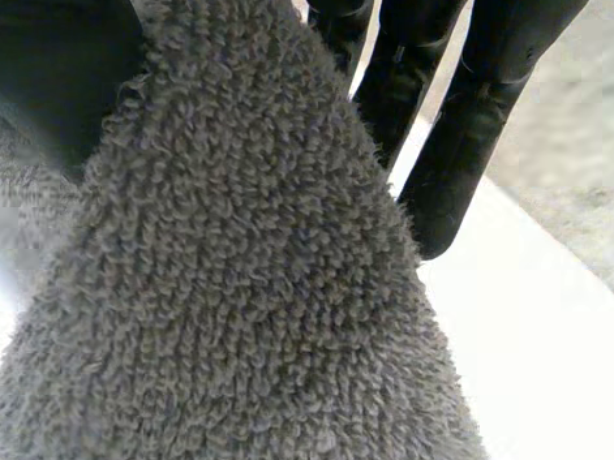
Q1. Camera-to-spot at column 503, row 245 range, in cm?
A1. Around 59.3 cm.

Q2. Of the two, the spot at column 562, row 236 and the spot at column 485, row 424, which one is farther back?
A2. The spot at column 562, row 236.

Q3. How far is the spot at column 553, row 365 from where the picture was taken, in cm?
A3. Around 48.0 cm.

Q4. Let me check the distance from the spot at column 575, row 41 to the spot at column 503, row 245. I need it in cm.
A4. Around 26.1 cm.

